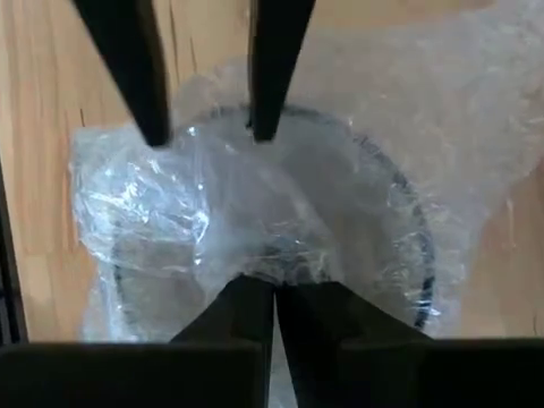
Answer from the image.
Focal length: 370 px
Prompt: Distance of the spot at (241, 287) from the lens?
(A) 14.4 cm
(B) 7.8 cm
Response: B

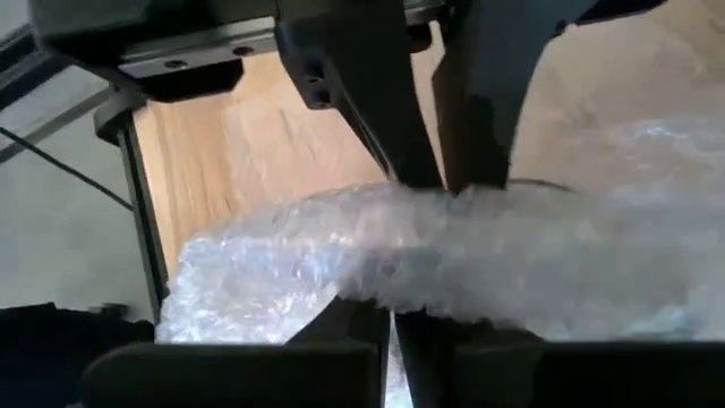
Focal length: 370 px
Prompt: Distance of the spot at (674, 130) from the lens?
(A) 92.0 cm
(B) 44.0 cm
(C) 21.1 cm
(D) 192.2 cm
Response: C

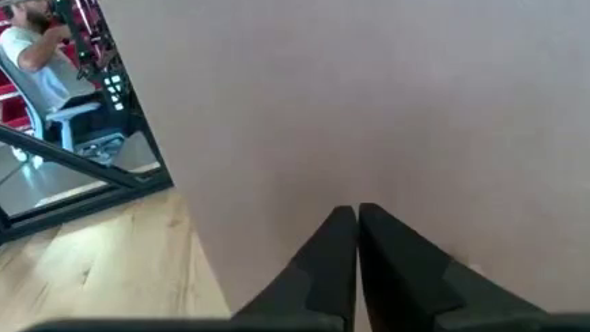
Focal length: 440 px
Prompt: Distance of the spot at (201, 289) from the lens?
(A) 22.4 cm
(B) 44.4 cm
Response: B

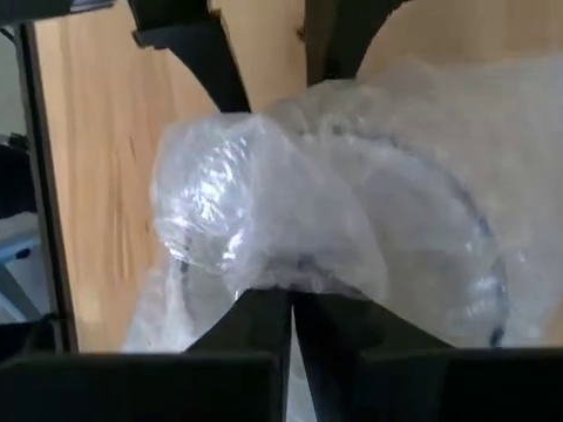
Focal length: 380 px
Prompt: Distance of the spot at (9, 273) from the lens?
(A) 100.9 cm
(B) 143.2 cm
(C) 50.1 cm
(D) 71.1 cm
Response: A

